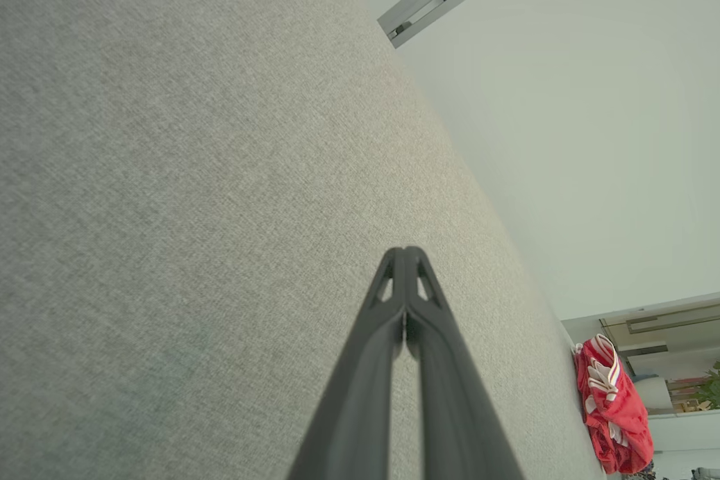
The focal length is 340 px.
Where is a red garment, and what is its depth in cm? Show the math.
Location: (616, 415)
Edges: (588, 340), (635, 472)
Apparent size = √((635 − 588)² + (472 − 340)²) = 140 px
Real size ≈ 21.1 cm
Distance from the camera = focal length × real size ÷ apparent size = 340 × 21.1 ÷ 140 = 51.2 cm
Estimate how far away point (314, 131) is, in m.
0.199
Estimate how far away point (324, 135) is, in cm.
20.6
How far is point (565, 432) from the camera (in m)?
0.390
